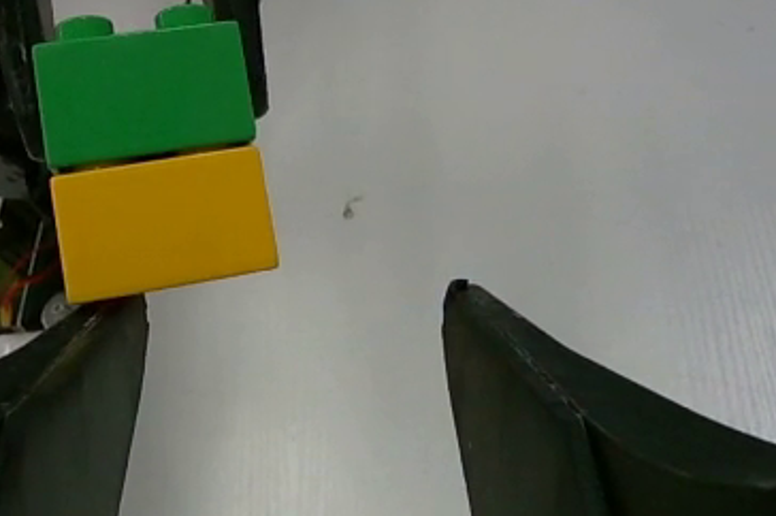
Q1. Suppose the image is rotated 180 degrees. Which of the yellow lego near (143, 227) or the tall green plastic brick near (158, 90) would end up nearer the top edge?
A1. the yellow lego

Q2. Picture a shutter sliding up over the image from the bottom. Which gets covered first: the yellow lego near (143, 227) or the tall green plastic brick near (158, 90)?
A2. the yellow lego

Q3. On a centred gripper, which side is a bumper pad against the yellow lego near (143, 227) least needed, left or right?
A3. right

